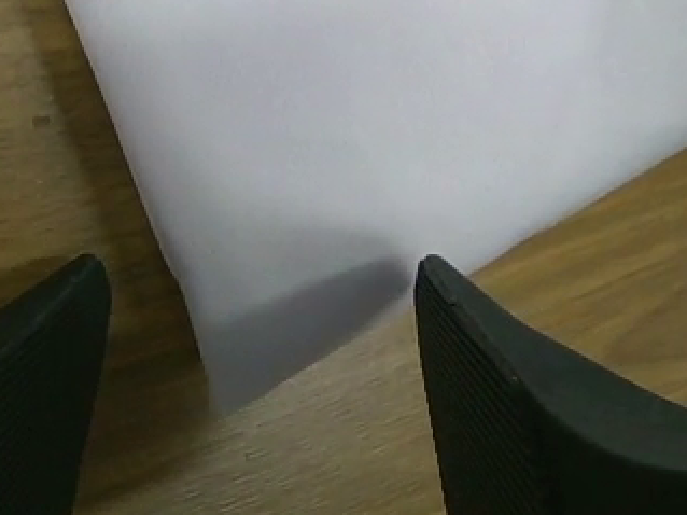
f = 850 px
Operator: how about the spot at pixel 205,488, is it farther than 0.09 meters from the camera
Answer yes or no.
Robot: yes
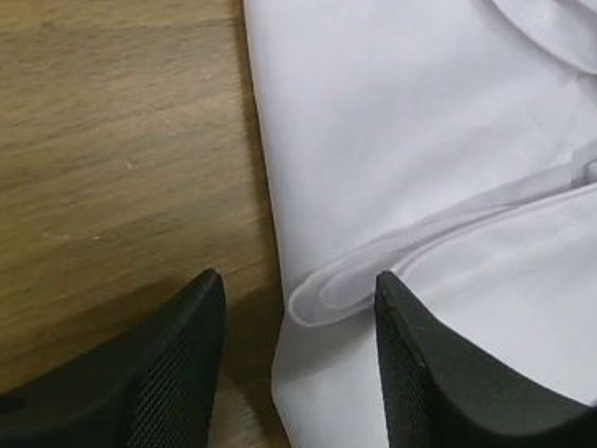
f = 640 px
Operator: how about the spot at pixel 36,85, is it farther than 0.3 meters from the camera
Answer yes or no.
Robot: no
